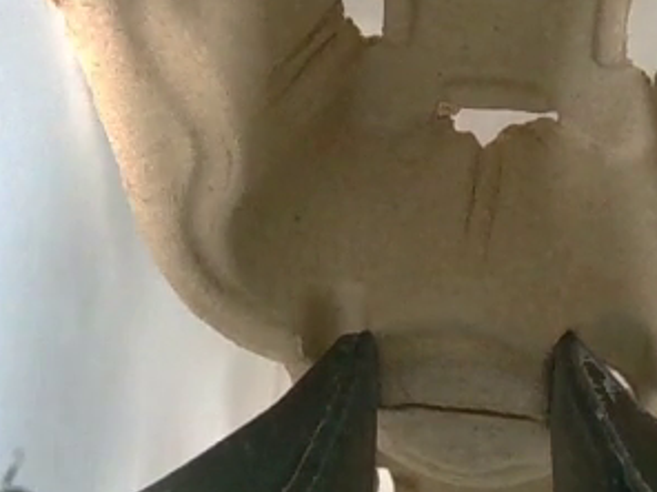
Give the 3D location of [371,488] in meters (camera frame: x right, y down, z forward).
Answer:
(0.007, 0.037, 0.133)

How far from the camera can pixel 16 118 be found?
26.4 cm

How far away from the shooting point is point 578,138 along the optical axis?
14.6 cm

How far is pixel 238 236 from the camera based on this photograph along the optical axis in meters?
0.140

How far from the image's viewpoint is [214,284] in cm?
13.9

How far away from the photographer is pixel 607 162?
144mm

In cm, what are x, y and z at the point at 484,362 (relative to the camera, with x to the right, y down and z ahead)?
(2.6, 1.9, 14.2)

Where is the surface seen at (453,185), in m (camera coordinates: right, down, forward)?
(0.022, -0.011, 0.150)

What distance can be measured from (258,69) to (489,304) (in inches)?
2.07

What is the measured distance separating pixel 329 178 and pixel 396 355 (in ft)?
0.105

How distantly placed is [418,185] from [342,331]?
0.028 meters

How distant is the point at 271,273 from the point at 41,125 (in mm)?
148

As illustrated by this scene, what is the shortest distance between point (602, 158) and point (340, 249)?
0.155 feet

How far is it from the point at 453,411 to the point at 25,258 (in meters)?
0.191

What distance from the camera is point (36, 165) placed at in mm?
275

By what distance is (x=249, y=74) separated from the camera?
0.131 meters

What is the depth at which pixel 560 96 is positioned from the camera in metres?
0.144

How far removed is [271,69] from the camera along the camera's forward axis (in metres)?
0.135
